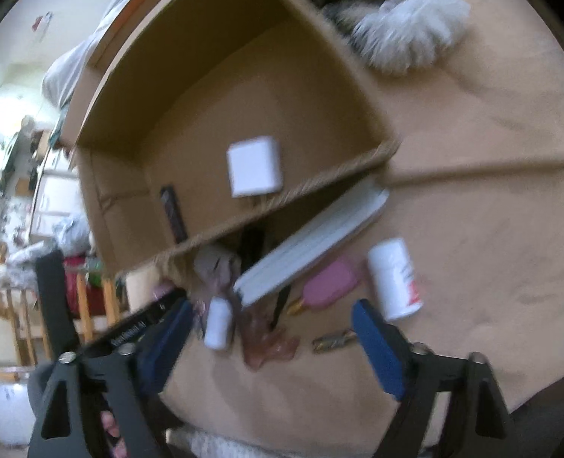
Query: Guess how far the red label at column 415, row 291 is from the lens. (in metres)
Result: ~0.116 metres
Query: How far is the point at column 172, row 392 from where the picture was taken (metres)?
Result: ~0.270 metres
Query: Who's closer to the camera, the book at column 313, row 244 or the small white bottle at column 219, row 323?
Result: the book
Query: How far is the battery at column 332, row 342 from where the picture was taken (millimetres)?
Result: ~160 millimetres
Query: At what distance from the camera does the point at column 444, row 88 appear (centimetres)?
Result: ~12.4 centimetres
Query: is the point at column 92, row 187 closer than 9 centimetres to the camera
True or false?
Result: false
